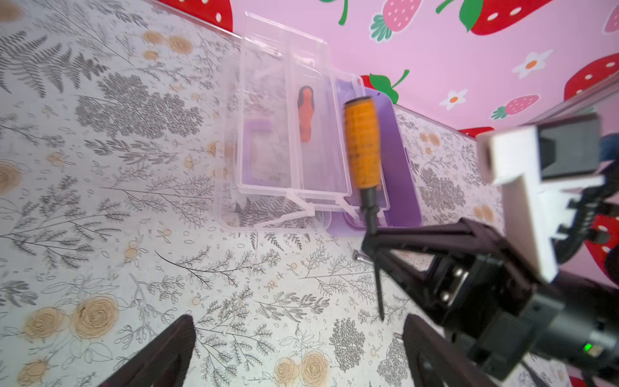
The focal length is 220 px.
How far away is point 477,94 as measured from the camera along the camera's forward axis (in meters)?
0.562

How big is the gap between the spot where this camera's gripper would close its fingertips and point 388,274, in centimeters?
11.6

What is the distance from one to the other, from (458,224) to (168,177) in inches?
13.62

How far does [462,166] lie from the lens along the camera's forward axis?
1.920 feet

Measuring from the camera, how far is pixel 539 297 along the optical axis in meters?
0.115

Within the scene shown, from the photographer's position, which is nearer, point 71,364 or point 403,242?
point 403,242

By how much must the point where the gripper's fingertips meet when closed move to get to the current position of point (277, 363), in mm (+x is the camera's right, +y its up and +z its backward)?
(-29, -142, -184)

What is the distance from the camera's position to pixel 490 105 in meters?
0.590

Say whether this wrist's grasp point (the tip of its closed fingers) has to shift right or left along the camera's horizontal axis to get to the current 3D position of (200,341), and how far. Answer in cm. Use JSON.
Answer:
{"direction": "left", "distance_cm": 11.8}

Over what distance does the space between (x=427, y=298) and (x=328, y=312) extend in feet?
0.611

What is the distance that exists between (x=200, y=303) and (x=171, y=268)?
0.177ft

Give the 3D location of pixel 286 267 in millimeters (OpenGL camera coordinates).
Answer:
(-21, -90, -323)

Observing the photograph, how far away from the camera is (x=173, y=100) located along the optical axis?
1.134 feet

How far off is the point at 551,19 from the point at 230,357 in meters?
0.777

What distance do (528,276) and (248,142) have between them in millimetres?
357

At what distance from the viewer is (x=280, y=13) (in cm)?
43.2

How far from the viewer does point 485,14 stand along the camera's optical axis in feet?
1.370

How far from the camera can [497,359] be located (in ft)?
0.426

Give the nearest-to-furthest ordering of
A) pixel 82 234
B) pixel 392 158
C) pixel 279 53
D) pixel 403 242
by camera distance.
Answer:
1. pixel 403 242
2. pixel 82 234
3. pixel 279 53
4. pixel 392 158

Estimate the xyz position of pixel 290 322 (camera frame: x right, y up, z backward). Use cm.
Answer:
(-1.4, -15.4, -29.9)

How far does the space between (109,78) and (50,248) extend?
0.234 metres

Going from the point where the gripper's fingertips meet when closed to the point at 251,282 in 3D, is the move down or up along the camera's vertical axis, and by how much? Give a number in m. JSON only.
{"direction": "down", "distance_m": 0.052}

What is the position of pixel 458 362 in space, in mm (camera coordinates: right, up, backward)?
(48, -45, -65)

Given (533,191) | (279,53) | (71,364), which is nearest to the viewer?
(533,191)

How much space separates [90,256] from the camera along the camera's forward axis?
0.808 feet

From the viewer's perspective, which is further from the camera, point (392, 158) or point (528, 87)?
point (528, 87)

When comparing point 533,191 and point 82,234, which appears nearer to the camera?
point 533,191
